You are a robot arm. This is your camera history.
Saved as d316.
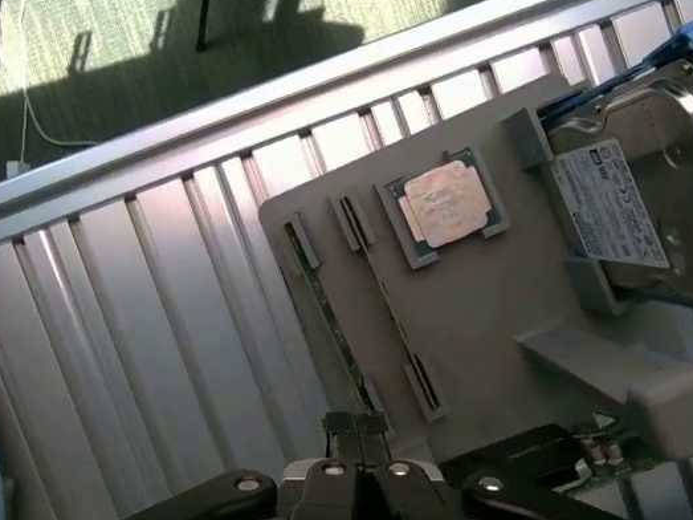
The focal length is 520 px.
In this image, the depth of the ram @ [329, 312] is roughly 32.5 centimeters.
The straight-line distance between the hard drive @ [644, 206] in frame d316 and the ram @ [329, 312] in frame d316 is 17.8 centimeters.
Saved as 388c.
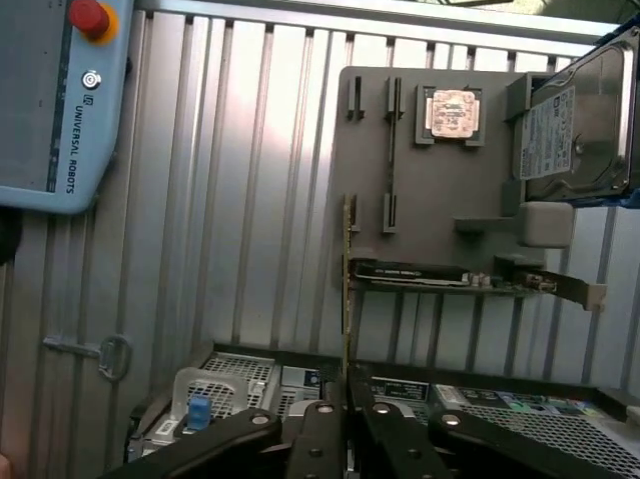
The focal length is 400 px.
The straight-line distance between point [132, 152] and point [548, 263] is 42.9 centimeters.
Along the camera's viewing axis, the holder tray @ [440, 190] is 38.2 centimeters out.
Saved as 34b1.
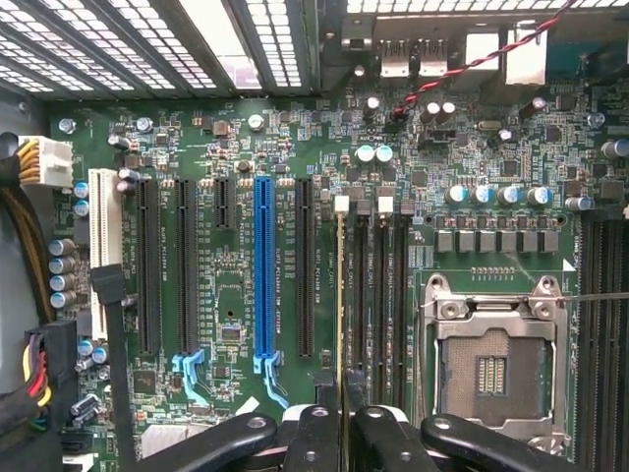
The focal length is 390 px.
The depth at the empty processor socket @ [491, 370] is 19.5 centimeters.
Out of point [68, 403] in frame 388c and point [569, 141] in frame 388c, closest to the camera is point [569, 141] in frame 388c.
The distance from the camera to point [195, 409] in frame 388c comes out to 23.5 centimeters.
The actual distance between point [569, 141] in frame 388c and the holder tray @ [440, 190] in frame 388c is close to 11.8 centimeters.
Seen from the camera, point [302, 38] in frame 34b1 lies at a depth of 13.8 centimeters.
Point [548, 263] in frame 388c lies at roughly 39.1 centimeters from the camera.
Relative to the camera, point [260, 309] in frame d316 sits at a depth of 33.2 centimeters.
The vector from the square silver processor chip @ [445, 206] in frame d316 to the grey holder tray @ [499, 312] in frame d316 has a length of 7.6 centimeters.
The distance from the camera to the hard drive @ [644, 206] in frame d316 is 22.9 centimeters.
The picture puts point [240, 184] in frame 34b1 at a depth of 20.0 centimeters.
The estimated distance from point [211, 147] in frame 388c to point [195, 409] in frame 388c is 25.0 centimeters.
